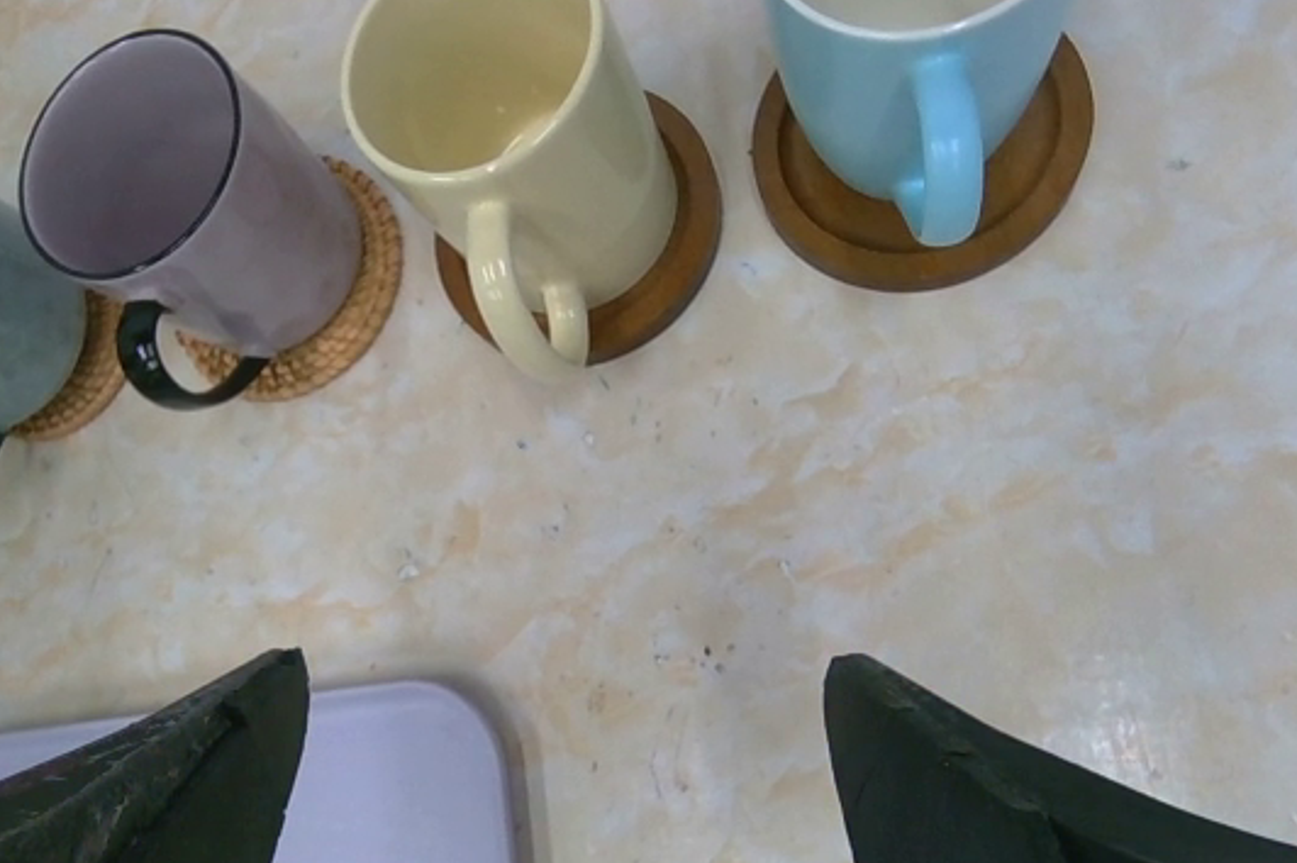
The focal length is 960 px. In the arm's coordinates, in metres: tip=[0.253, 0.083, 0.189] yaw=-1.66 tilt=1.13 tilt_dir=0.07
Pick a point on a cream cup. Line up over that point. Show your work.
Cream cup: pixel (505, 115)
Where the gripper would land: (741, 716)
Error right in the image ≈ -0.069 m
Error up in the image ≈ 0.208 m
Image right, in the arm's axes = (cos(yaw), sin(yaw)) = (cos(-1.66), sin(-1.66)) = (-0.089, -0.996)
Image up, in the arm's axes = (-sin(yaw), cos(yaw)) = (0.996, -0.089)
Move = error right × image right + error up × image up = -0.069 × (-0.089, -0.996) + 0.208 × (0.996, -0.089) = (0.213, 0.050) m
New position = tip + move = (0.253, 0.083) + (0.213, 0.050) = (0.466, 0.133) m
Length of the move = √(0.213² + 0.050²) = 0.219 m
Already lined up (within 0.02 m)? 0.219 ≥ 0.02, so no
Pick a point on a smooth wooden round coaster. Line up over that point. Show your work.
Smooth wooden round coaster: pixel (1030, 176)
Where the gripper would land: (741, 716)
Error right in the image ≈ 0.101 m
Error up in the image ≈ 0.168 m
Image right, in the arm's axes = (cos(yaw), sin(yaw)) = (cos(-1.66), sin(-1.66)) = (-0.089, -0.996)
Image up, in the arm's axes = (-sin(yaw), cos(yaw)) = (0.996, -0.089)
Move = error right × image right + error up × image up = 0.101 × (-0.089, -0.996) + 0.168 × (0.996, -0.089) = (0.158, -0.116) m
New position = tip + move = (0.253, 0.083) + (0.158, -0.116) = (0.411, -0.033) m
Length of the move = √(0.158² + (-0.116)²) = 0.196 m
Already lined up (within 0.02 m)? 0.196 ≥ 0.02, so no
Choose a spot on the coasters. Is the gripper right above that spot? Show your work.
Coasters: pixel (674, 254)
Where the gripper would land: (741, 716)
Error right in the image ≈ -0.015 m
Error up in the image ≈ 0.158 m
Image right, in the arm's axes = (cos(yaw), sin(yaw)) = (cos(-1.66), sin(-1.66)) = (-0.089, -0.996)
Image up, in the arm's axes = (-sin(yaw), cos(yaw)) = (0.996, -0.089)
Move = error right × image right + error up × image up = -0.015 × (-0.089, -0.996) + 0.158 × (0.996, -0.089) = (0.159, 0.001) m
New position = tip + move = (0.253, 0.083) + (0.159, 0.001) = (0.412, 0.084) m
Length of the move = √(0.159² + 0.001²) = 0.159 m
Lined up (within 0.02 m)? 0.159 ≥ 0.02, so no
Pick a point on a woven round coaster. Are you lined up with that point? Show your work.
Woven round coaster: pixel (366, 266)
Where the gripper would land: (741, 716)
Error right in the image ≈ -0.140 m
Error up in the image ≈ 0.176 m
Image right, in the arm's axes = (cos(yaw), sin(yaw)) = (cos(-1.66), sin(-1.66)) = (-0.089, -0.996)
Image up, in the arm's axes = (-sin(yaw), cos(yaw)) = (0.996, -0.089)
Move = error right × image right + error up × image up = -0.140 × (-0.089, -0.996) + 0.176 × (0.996, -0.089) = (0.188, 0.124) m
New position = tip + move = (0.253, 0.083) + (0.188, 0.124) = (0.441, 0.207) m
Length of the move = √(0.188² + 0.124²) = 0.225 m
Lined up (within 0.02 m)? 0.225 ≥ 0.02, so no
